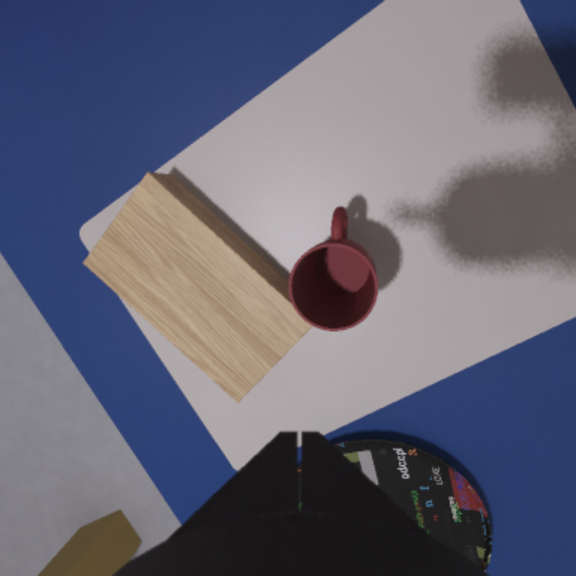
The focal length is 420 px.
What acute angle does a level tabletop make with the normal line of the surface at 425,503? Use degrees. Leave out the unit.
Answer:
90
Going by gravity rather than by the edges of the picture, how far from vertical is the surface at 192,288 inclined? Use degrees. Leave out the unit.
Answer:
90
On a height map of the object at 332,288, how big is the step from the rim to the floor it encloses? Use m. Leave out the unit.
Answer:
0.092
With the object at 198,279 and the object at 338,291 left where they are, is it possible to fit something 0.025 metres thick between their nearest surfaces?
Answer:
No.
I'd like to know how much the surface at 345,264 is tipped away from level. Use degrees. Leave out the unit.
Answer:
0
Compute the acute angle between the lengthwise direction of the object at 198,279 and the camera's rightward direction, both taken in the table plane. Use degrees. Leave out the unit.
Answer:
41
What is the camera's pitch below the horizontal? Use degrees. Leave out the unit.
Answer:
73
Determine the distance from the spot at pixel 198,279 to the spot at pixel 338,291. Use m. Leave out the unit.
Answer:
0.138
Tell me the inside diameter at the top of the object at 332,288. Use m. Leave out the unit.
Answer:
0.066
